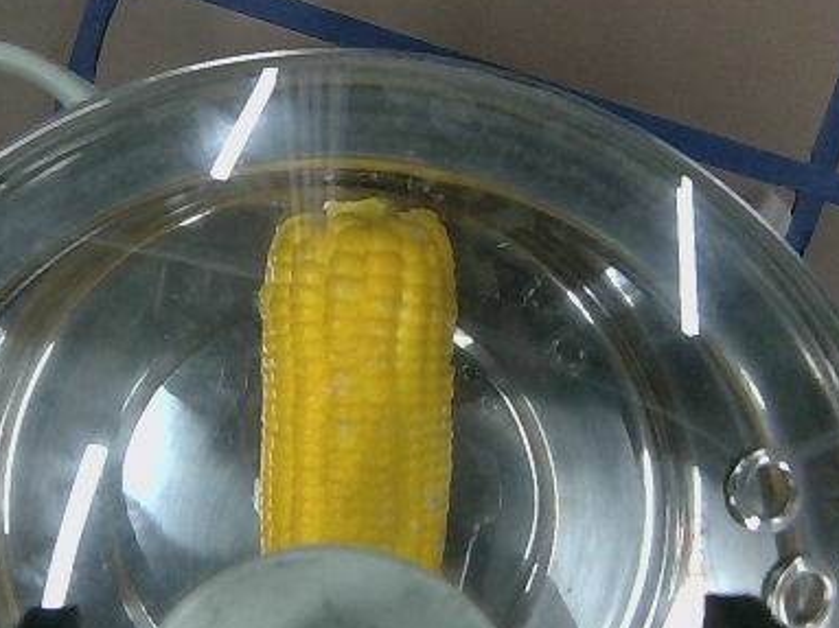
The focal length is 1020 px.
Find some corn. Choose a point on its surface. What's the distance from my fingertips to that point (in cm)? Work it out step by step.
Where the fingertips would meet: pixel (383, 620), depth ≈ 16.0 cm
Corn: pixel (360, 274), depth ≈ 24.2 cm
Forward = object depth − fingertip depth = 24.2 − 16.0 = 8.2 cm
Right of the fingertips ≈ 0.0 cm
Down from the fingertips ≈ -5.3 cm
Distance = √(forward² + right² + down²) = √(8.2² + 0.0² + (-5.3)²) = 9.8 cm
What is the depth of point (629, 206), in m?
0.21
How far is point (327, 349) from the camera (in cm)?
24.4
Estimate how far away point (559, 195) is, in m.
0.21
